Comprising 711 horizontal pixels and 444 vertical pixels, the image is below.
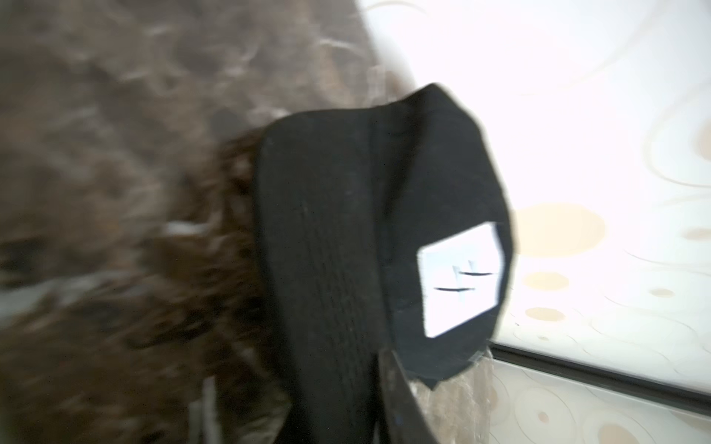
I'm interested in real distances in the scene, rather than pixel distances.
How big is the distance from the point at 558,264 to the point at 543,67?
25.6 centimetres

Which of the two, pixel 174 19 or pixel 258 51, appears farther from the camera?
pixel 258 51

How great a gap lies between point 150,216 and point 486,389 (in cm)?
59.7

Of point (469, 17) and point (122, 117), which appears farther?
point (469, 17)

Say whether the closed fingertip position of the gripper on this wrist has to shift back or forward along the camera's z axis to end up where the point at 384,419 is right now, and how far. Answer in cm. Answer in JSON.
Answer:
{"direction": "back", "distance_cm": 2.9}

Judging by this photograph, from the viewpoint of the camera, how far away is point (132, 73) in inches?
2.46

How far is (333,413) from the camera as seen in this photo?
6.4 centimetres

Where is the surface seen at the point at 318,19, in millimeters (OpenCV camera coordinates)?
(-16, -89, 117)

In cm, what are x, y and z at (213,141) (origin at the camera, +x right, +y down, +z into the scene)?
(-4.4, -2.3, 7.8)

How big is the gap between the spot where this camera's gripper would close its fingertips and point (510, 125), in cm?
22.2

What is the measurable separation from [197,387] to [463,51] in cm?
23.6

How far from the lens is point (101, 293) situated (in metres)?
0.057

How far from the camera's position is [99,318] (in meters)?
0.056

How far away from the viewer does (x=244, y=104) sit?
0.086 metres

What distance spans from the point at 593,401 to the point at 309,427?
2.404ft

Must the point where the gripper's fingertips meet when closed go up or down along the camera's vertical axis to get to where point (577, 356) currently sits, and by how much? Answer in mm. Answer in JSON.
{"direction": "down", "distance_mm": 212}

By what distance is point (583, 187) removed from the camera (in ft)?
0.774

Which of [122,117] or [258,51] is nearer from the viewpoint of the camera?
[122,117]

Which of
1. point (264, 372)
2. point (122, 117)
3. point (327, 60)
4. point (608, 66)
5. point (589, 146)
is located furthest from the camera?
point (589, 146)

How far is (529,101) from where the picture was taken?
196 mm

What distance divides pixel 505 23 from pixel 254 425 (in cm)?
24.7

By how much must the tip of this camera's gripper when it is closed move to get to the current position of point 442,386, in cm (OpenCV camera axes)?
(9.5, 11.3, 16.6)

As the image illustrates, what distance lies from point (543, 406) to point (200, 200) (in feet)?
2.461

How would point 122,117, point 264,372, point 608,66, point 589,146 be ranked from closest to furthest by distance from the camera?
point 122,117
point 264,372
point 608,66
point 589,146

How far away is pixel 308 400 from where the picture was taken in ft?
0.205

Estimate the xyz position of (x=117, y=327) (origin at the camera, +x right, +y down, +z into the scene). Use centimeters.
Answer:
(-5.5, 2.4, 5.8)

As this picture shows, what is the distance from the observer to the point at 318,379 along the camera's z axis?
0.064m
